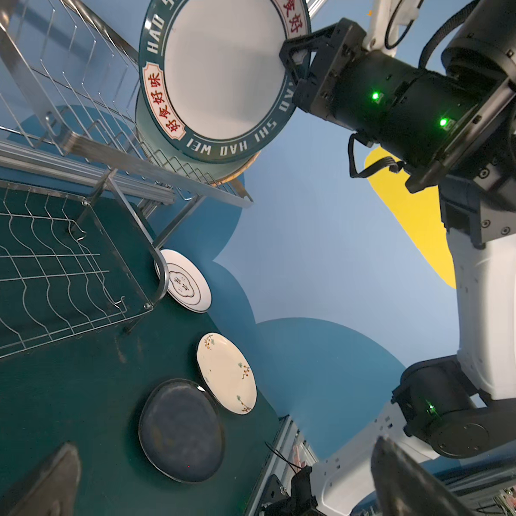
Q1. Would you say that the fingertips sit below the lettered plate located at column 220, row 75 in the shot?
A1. Yes.

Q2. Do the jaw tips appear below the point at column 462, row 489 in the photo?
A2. No.

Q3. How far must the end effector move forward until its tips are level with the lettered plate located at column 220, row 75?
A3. 35.0 cm.

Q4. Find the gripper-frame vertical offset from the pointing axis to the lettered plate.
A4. 14.4 cm up.

